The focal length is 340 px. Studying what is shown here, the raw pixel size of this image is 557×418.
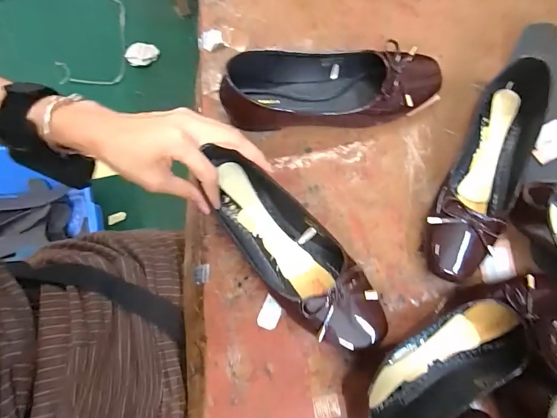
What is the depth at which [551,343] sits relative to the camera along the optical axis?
0.271m

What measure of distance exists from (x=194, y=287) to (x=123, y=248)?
0.392 ft

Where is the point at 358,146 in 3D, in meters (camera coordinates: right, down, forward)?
(0.099, -0.076, 0.407)

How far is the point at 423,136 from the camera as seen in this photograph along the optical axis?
40.3 cm

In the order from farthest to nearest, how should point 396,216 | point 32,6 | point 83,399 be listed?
point 32,6
point 396,216
point 83,399

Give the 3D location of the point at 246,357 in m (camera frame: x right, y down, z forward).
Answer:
(-0.033, 0.157, 0.350)

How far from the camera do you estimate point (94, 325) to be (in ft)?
1.138

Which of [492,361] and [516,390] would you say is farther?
[492,361]

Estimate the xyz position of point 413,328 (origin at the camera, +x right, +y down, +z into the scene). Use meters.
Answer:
(0.145, 0.128, 0.339)

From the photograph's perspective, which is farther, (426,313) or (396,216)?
(396,216)

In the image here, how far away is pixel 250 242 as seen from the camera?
0.367 meters

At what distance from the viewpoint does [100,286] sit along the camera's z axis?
0.396 meters

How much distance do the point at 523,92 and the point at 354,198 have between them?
0.241m

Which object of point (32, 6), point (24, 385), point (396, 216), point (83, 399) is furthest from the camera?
point (32, 6)

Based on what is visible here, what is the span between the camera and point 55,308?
0.335 metres

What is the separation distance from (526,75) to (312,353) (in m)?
0.408

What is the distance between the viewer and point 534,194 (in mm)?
324

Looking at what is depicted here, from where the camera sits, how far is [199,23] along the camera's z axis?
0.459 metres

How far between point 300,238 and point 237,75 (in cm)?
18.9

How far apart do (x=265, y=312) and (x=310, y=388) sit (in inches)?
3.60

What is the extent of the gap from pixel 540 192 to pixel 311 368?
0.299m

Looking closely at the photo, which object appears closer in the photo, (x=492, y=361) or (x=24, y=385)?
(x=24, y=385)

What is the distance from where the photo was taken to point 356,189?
39.4 centimetres
